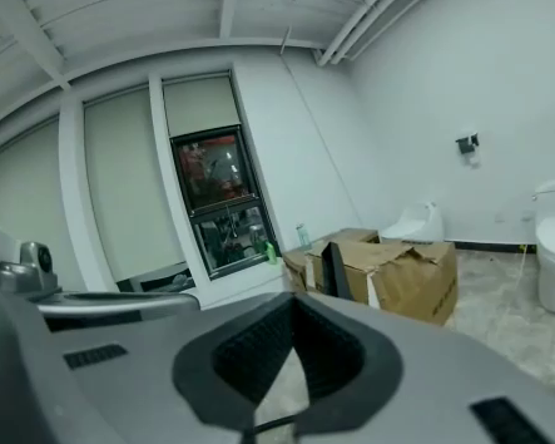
Operator: I'd like the distance from the camera to point (316, 255). I need it in feet.
Robot: about 3.4 ft
Operator: I'd like the distance from the camera to point (378, 74). I need it in feet.
Robot: about 5.0 ft
Operator: I'd like the distance from the camera to point (134, 129). I need it in feet.
Robot: about 4.8 ft
Operator: I'd like the distance from the camera to point (426, 181). I need it in feet.
Robot: about 5.1 ft
